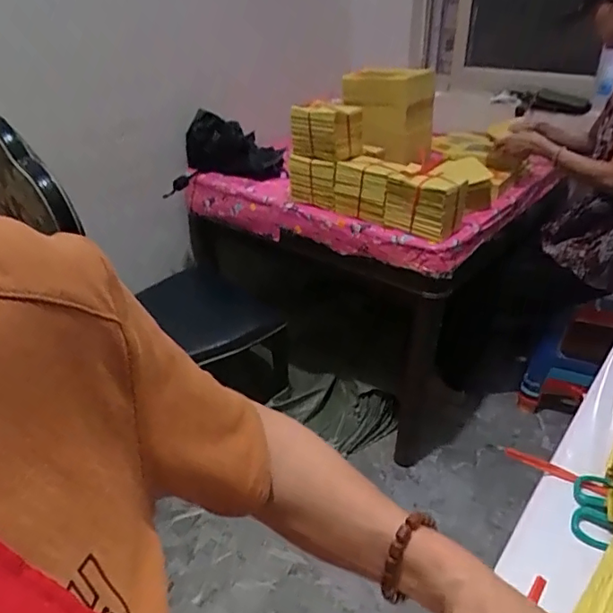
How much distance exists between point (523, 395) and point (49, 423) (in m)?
2.104

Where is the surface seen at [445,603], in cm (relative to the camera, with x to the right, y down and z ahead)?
(7.4, 15.8, 27.9)

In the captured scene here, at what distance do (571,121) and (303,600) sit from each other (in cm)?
202.0

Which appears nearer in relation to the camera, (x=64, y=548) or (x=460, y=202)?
(x=64, y=548)

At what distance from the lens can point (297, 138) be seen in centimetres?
151.2

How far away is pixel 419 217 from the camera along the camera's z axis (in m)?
1.344

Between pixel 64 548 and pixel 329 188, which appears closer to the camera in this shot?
pixel 64 548

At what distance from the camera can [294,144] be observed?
5.034 feet

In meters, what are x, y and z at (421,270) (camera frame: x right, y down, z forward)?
(0.299, -0.094, 1.363)

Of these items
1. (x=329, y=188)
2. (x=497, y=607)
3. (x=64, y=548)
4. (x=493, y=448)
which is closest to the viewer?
(x=64, y=548)

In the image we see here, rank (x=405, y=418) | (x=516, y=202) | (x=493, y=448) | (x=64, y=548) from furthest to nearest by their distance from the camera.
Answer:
(x=405, y=418) → (x=493, y=448) → (x=516, y=202) → (x=64, y=548)

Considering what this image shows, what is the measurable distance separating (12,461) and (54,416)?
0.87 inches

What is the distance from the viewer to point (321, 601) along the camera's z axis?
138.1cm

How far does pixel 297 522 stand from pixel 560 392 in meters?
1.860

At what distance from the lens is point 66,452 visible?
0.639 ft

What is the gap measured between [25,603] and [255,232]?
1.545 metres

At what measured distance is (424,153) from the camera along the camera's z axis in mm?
1538

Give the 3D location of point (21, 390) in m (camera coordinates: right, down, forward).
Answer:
(-0.099, 0.029, 0.182)

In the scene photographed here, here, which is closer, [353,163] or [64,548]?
[64,548]

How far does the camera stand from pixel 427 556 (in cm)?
29.5

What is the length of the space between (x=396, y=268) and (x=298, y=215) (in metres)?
0.358

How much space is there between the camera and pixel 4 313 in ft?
0.598

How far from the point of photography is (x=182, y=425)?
27.4 centimetres
